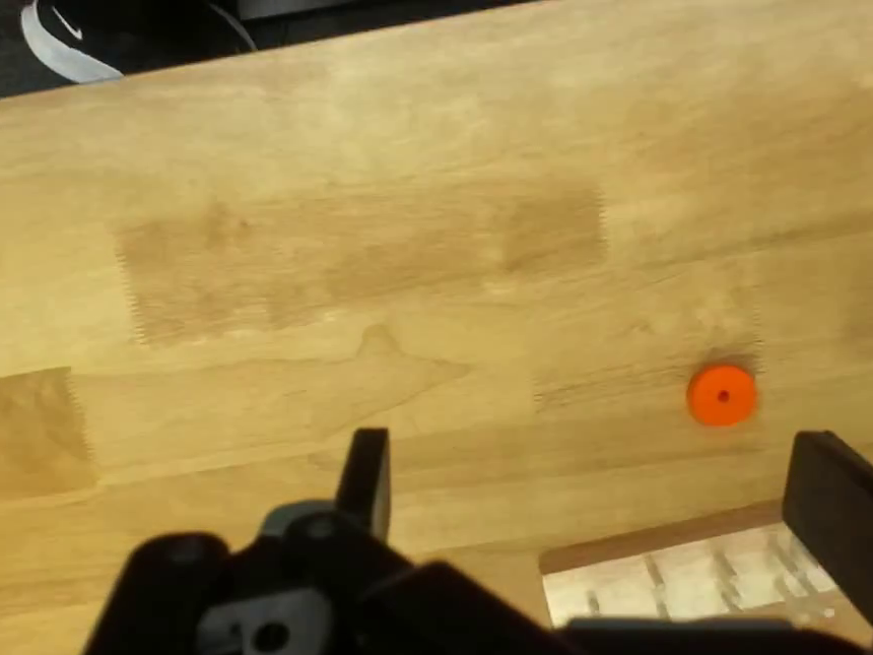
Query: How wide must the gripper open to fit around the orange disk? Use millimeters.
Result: 41 millimetres.
